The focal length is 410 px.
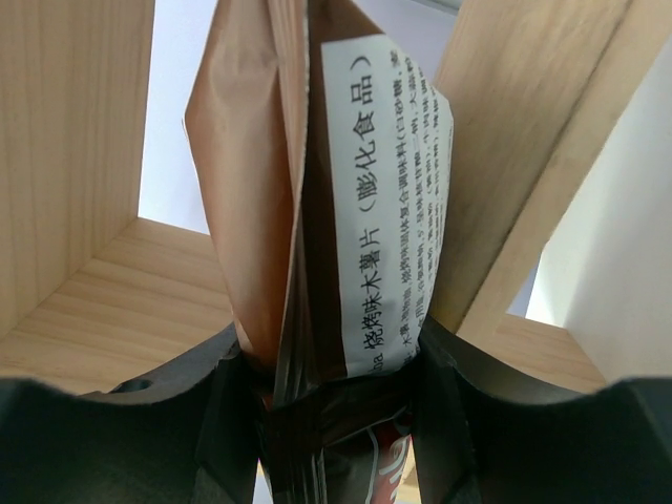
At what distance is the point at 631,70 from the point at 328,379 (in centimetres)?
12.0

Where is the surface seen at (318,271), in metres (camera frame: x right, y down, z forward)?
(-0.004, 0.003, 0.080)

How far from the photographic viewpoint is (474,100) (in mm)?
204

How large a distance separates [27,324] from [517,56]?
0.889 feet

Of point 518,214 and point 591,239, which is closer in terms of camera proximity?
point 518,214

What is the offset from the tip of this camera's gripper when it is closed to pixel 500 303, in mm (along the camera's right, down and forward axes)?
(61, -2, 2)

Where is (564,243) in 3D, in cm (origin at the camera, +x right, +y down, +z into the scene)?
(24.4, -1.5, 44.3)

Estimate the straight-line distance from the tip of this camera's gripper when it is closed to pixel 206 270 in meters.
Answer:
0.192

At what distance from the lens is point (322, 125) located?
6.9 centimetres

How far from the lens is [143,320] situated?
246 mm

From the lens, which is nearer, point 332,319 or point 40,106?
point 332,319

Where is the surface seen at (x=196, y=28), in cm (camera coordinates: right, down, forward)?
(-16.1, -25.6, 45.7)

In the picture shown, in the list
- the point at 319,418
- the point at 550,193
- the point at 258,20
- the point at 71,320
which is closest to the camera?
the point at 258,20

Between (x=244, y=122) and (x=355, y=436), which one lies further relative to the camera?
(x=355, y=436)

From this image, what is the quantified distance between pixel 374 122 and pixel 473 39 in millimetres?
199

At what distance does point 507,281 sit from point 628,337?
0.261 metres

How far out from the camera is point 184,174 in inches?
18.38

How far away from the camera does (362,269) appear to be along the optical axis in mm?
82

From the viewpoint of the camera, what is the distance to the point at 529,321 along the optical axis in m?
0.405

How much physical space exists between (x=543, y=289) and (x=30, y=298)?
46.1 centimetres

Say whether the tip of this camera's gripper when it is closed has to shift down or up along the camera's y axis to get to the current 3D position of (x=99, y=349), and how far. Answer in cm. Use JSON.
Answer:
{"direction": "down", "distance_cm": 3.0}

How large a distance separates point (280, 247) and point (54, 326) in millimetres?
206

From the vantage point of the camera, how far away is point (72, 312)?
23.4cm

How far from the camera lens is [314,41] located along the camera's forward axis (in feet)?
0.212

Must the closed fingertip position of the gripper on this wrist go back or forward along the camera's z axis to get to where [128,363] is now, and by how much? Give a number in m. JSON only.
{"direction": "forward", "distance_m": 0.065}

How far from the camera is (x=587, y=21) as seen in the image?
125 millimetres

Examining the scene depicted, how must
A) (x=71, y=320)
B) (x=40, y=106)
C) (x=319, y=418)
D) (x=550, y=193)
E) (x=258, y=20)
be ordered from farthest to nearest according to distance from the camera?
(x=71, y=320)
(x=40, y=106)
(x=550, y=193)
(x=319, y=418)
(x=258, y=20)
